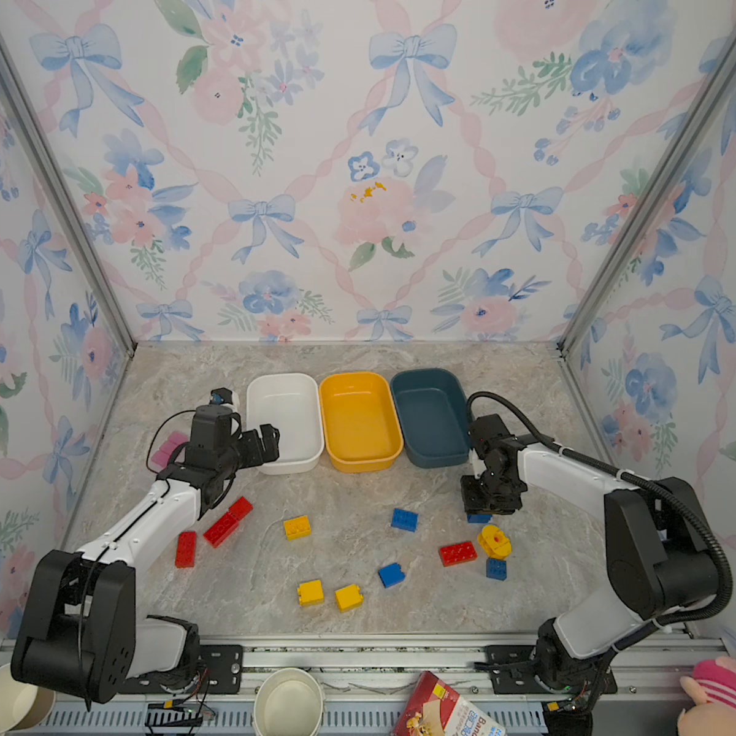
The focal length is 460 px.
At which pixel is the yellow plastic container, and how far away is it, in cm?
(364, 435), 103.8 cm
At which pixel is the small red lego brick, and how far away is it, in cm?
(186, 556), 87.4 cm
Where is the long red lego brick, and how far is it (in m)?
(242, 507), 0.936 m
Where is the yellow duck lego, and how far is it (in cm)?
(492, 539), 87.3 cm
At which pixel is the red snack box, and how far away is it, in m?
(434, 707), 0.692 m
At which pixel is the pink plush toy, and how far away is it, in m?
(721, 697), 0.679 m
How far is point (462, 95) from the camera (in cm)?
82.1
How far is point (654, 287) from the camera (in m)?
0.96
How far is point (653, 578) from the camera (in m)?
0.46
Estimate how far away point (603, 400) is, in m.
1.12
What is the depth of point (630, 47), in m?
0.76
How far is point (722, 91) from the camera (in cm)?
77.1
